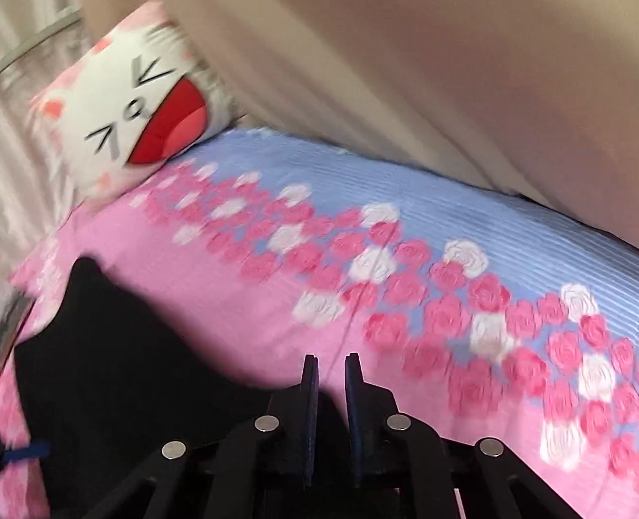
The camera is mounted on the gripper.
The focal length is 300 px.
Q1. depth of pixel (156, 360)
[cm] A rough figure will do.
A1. About 16 centimetres

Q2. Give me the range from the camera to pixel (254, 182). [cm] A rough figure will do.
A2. About 38 centimetres

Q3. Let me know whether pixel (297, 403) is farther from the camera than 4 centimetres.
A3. Yes

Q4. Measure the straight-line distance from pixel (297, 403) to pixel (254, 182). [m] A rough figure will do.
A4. About 0.33 metres

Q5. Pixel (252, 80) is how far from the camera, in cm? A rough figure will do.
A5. About 36 centimetres

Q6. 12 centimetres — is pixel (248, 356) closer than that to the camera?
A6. No

